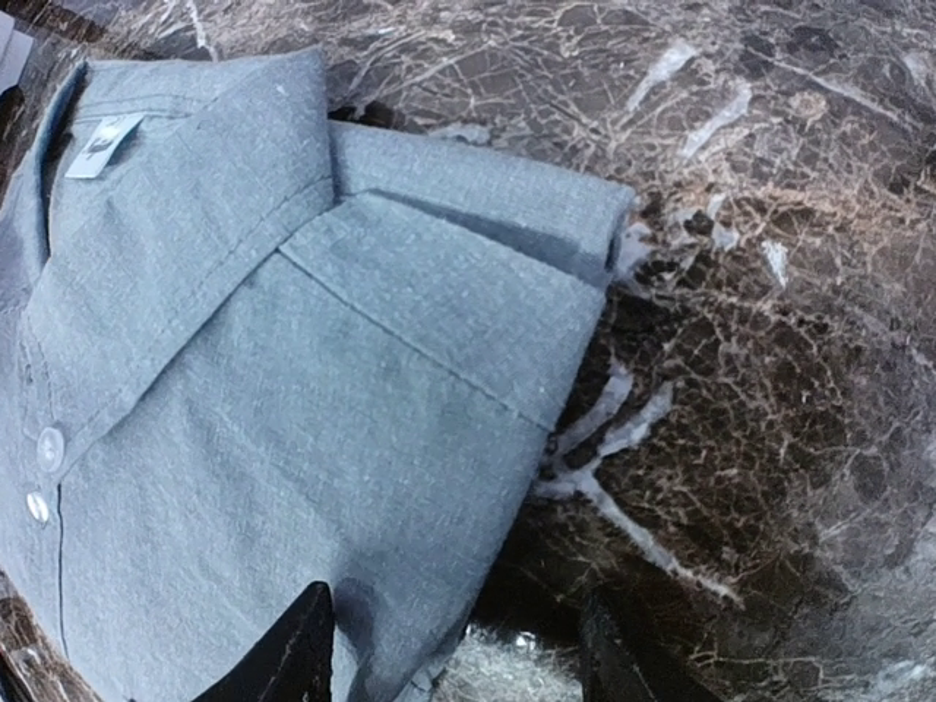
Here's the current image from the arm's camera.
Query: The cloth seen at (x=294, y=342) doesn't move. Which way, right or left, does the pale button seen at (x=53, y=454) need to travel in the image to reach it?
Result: right
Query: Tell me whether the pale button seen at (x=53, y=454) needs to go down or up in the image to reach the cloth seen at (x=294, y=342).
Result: up
